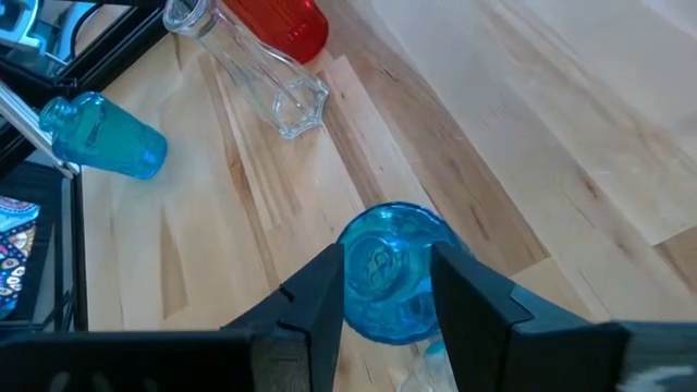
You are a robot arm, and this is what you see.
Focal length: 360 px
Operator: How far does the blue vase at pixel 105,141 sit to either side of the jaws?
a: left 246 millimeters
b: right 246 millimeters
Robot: a
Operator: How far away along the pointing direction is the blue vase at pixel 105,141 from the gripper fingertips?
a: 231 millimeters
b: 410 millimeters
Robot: a
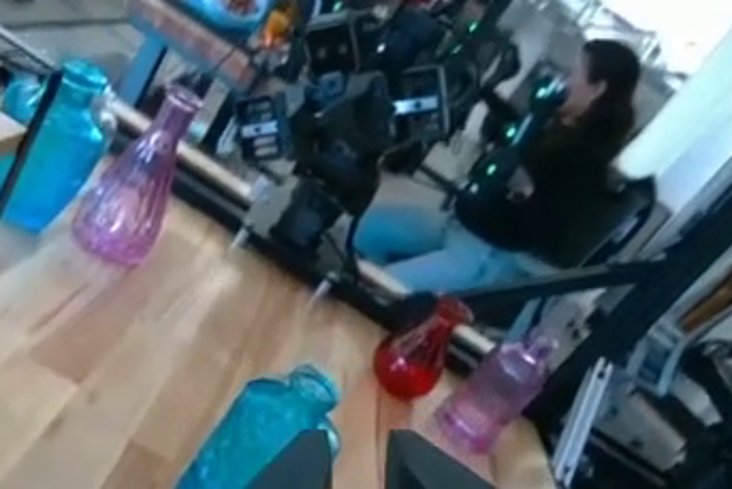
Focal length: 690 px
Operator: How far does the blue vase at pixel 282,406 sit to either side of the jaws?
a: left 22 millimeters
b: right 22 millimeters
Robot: a
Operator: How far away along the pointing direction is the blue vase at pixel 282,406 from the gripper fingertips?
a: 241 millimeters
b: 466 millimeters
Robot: a
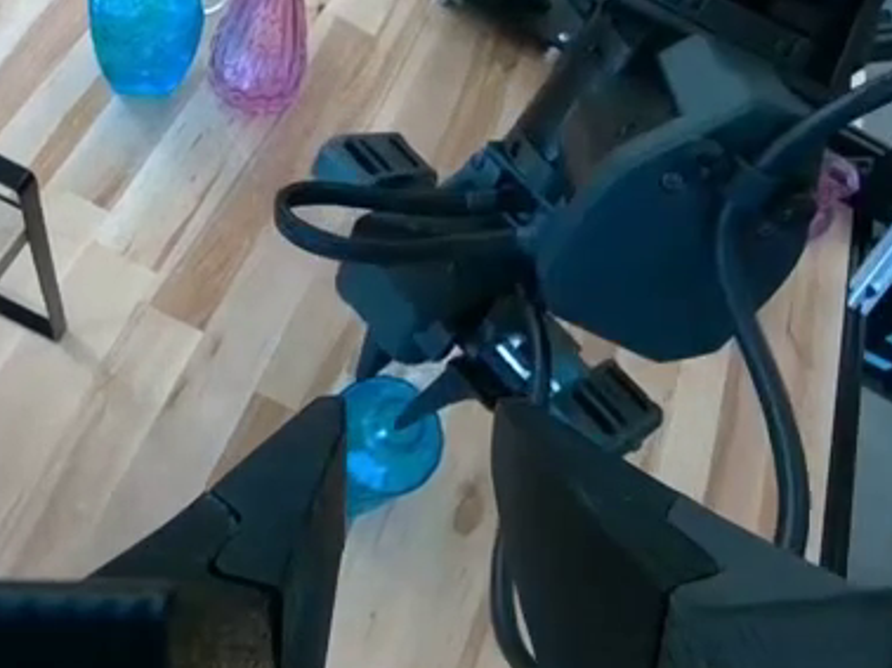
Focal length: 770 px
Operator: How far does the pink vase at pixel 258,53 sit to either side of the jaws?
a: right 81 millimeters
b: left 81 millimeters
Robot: b
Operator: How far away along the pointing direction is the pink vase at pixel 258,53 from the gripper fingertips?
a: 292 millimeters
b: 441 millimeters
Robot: b
